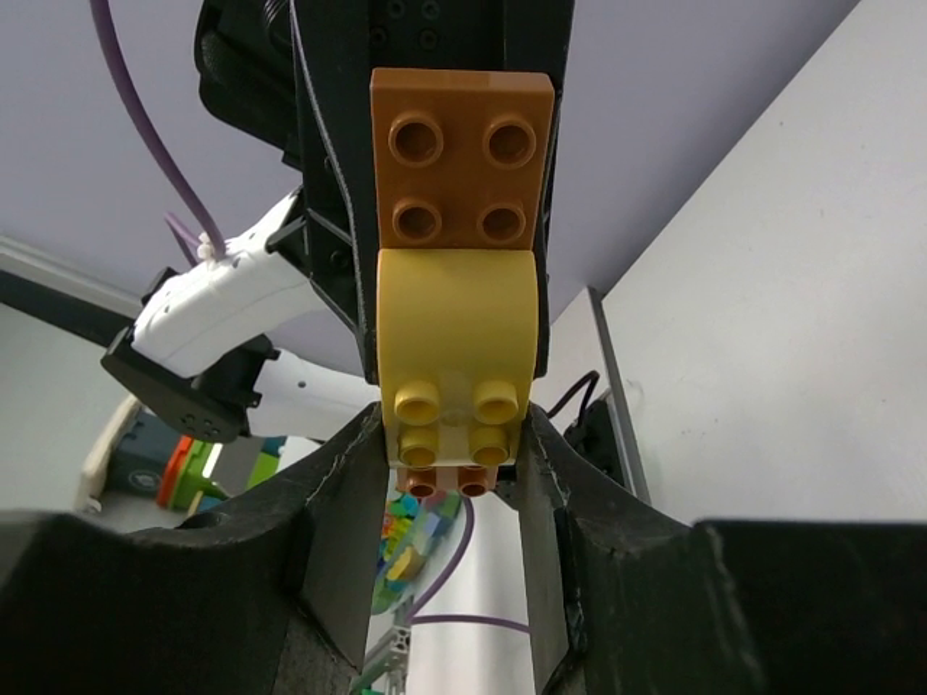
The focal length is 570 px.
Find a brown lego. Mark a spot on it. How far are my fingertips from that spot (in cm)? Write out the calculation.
Where the fingertips would meet: at (454, 415), depth ≈ 14.9 cm
Brown lego: at (461, 136), depth ≈ 10.0 cm
Ahead = object depth - fingertip depth = 10.0 - 14.9 = -4.9 cm
Right of the fingertips ≈ 0.3 cm
Down from the fingertips ≈ -5.5 cm
Distance = sqrt(ahead^2 + right^2 + down^2) = sqrt((-4.9)^2 + 0.3^2 + (-5.5)^2) = 7.4 cm
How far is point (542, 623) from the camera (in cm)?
8.4
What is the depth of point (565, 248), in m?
0.725
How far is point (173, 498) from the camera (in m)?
2.354
